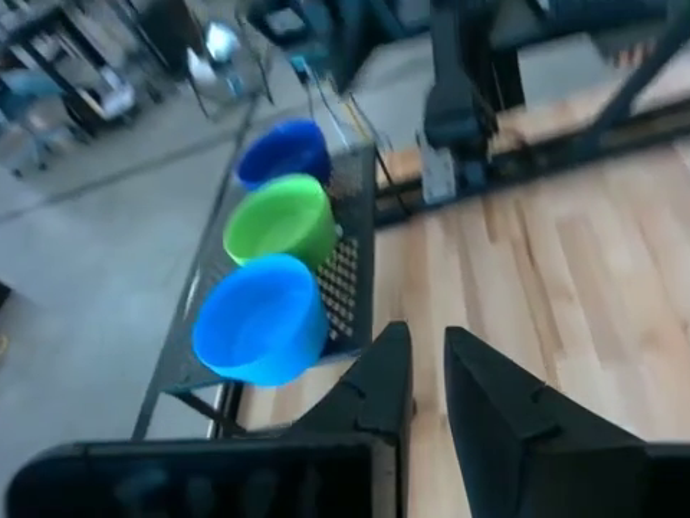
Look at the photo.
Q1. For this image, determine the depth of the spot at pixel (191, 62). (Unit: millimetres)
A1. 3641 mm

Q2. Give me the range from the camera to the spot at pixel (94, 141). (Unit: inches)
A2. 175 in

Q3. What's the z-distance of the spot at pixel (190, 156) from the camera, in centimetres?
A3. 339 cm

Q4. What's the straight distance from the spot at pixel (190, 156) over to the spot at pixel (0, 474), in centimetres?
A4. 212 cm

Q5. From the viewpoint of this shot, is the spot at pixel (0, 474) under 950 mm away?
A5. No

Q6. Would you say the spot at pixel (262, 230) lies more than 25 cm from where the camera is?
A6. Yes

